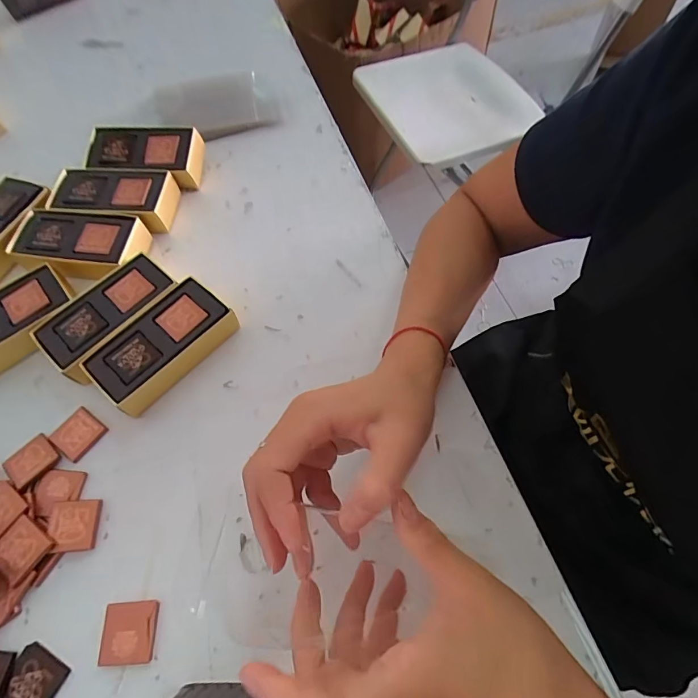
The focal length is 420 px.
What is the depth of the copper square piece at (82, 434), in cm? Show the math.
Opposite edges: (58, 452), (95, 416)
Actual size ≈ 4.1 cm
Apparent size = √((95 − 58)² + (452 − 416)²) = 52 px
Distance = focal length × actual size / apparent size = 420 × 4.1 / 52 = 33.1 cm
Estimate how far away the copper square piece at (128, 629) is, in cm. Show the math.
Opposite edges: (129, 601), (129, 666)
Actual size ≈ 4.2 cm
Apparent size = 666 − 601 = 65 px
Distance = focal length × actual size / apparent size = 420 × 4.2 / 65 = 27.1 cm
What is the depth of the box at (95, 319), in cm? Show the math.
Opposite edges: (150, 259), (55, 365)
Actual size ≈ 12.4 cm
Apparent size = √((150 − 55)² + (365 − 259)²) = 142 px
Distance = focal length × actual size / apparent size = 420 × 12.4 / 142 = 36.7 cm
